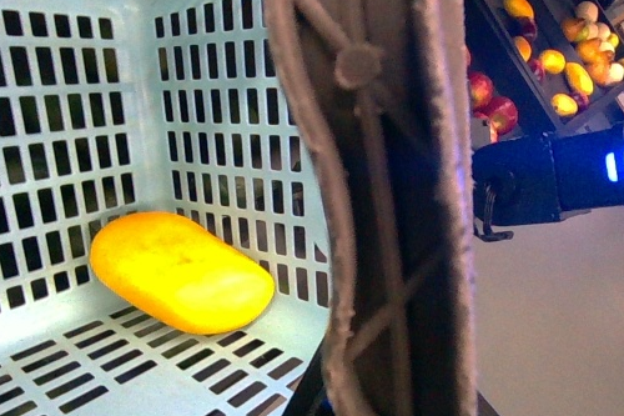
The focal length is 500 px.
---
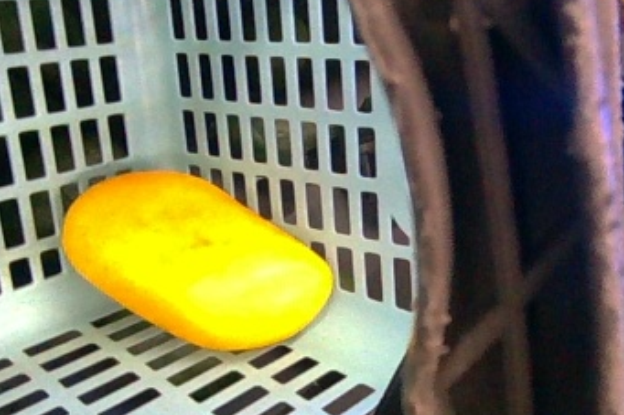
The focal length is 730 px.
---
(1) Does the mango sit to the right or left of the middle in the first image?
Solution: left
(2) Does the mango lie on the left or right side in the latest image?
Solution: left
